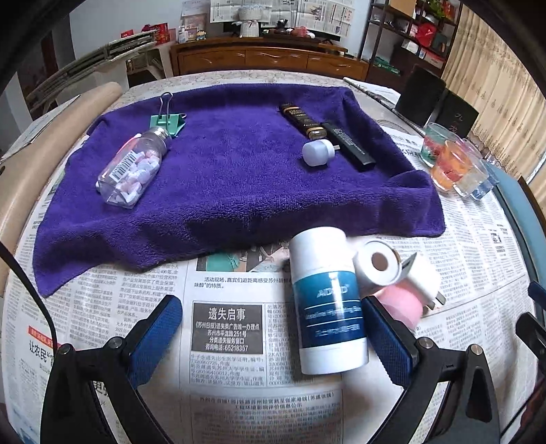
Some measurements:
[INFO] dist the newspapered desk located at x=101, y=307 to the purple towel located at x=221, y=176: 5.5 in
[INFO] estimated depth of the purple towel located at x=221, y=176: 6.7 in
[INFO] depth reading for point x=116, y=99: 12.8 in
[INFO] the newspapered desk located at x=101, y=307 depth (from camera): 4.0 in
